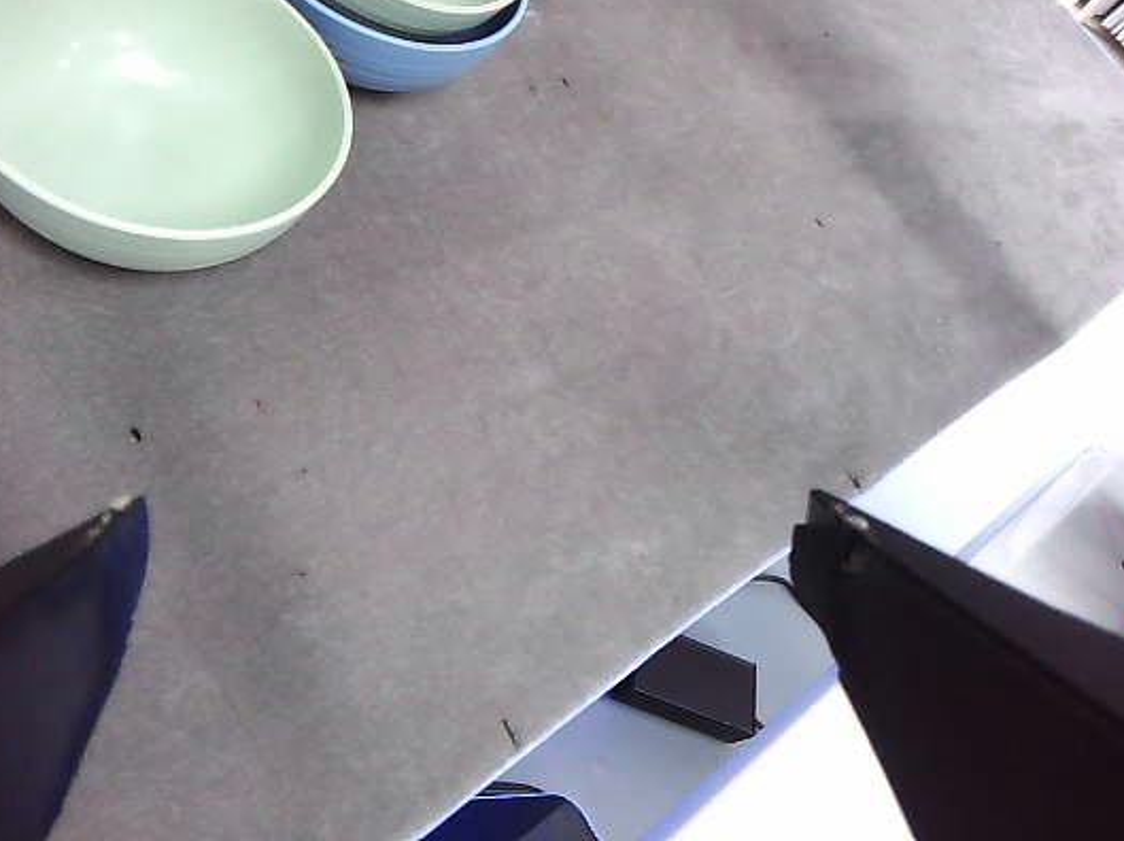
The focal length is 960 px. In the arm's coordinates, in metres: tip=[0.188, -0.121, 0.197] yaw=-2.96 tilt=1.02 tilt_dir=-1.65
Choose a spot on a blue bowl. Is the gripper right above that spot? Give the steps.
Blue bowl: pixel (379, 60)
Where the gripper would land: (221, 777)
Error right in the picture: about 0.018 m
Error up in the picture: about 0.269 m
Picture right, in the arm's axes = (cos(yaw), sin(yaw)) = (cos(-2.96), sin(-2.96)) = (-0.984, -0.181)
Picture up, in the arm's axes = (-sin(yaw), cos(yaw)) = (0.181, -0.984)
Move = error right * picture right + error up * picture up = 0.018 * (-0.984, -0.181) + 0.269 * (0.181, -0.984) = (0.031, -0.268) m
Target = tip + move = (0.188, -0.121) + (0.031, -0.268) = (0.219, -0.389) m
Length of the move = sqrt(0.031^2 + (-0.268)^2) = 0.270 m
Lined up (within 0.02 m)? 0.270 >= 0.02, so no
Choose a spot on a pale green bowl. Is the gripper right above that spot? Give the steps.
Pale green bowl: pixel (143, 103)
Where the gripper would land: (221, 777)
Error right in the picture: about -0.068 m
Error up in the picture: about 0.240 m
Picture right, in the arm's axes = (cos(yaw), sin(yaw)) = (cos(-2.96), sin(-2.96)) = (-0.984, -0.181)
Picture up, in the arm's axes = (-sin(yaw), cos(yaw)) = (0.181, -0.984)
Move = error right * picture right + error up * picture up = -0.068 * (-0.984, -0.181) + 0.240 * (0.181, -0.984) = (0.110, -0.224) m
Target = tip + move = (0.188, -0.121) + (0.110, -0.224) = (0.298, -0.345) m
Length of the move = sqrt(0.110^2 + (-0.224)^2) = 0.250 m
Lined up (within 0.02 m)? 0.250 >= 0.02, so no
